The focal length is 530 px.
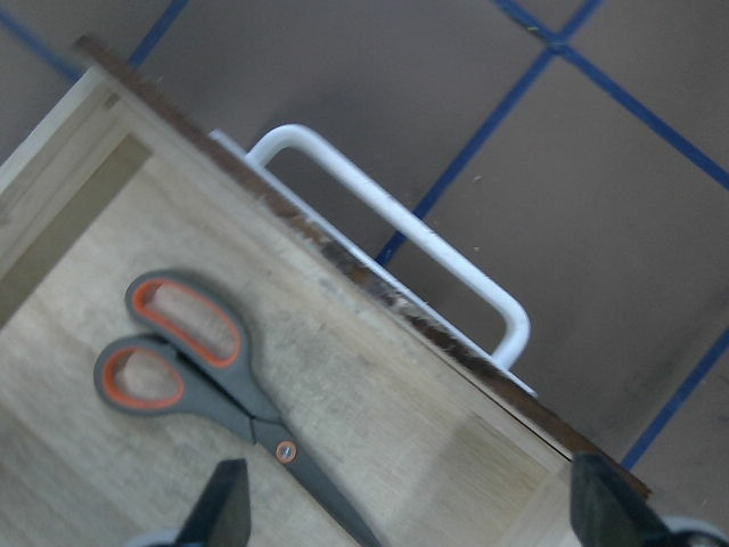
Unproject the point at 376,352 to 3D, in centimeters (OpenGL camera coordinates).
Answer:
(0.6, -4.2, -29.2)

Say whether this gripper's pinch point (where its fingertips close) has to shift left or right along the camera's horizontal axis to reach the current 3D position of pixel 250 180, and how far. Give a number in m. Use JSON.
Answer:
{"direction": "left", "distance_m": 0.062}

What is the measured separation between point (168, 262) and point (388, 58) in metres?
0.226

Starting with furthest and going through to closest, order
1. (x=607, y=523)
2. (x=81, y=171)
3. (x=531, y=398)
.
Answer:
(x=81, y=171)
(x=531, y=398)
(x=607, y=523)

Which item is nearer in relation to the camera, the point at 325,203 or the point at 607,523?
the point at 607,523

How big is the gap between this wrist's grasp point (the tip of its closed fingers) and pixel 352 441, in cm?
13.4

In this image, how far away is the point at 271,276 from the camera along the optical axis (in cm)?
29.1

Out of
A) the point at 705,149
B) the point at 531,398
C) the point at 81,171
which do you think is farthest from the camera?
the point at 705,149

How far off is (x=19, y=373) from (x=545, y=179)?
0.360 metres

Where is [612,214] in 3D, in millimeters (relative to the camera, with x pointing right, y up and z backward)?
(185, 46, -396)

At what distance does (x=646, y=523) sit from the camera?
110 millimetres

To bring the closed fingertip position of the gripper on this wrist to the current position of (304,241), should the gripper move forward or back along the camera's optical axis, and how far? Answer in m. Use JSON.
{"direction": "forward", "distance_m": 0.076}

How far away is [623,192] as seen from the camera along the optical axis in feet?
1.296

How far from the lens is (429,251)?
0.884 feet

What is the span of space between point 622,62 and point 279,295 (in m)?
0.309

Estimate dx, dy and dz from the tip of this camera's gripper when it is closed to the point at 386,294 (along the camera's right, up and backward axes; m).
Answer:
(-0.003, 0.049, -0.076)

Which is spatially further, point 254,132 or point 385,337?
point 254,132

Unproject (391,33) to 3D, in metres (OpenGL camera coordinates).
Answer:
(0.019, 0.180, -0.394)

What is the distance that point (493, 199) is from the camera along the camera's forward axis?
1.303 feet

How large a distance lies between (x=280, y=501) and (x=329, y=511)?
0.027 meters

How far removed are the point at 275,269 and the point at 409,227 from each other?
79 millimetres

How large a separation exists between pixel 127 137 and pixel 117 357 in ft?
0.386

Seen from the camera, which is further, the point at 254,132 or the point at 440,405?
the point at 254,132

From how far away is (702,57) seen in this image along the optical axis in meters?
0.390

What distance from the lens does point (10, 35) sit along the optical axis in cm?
39.9

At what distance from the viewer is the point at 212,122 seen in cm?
39.8

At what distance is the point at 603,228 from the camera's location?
0.396 m
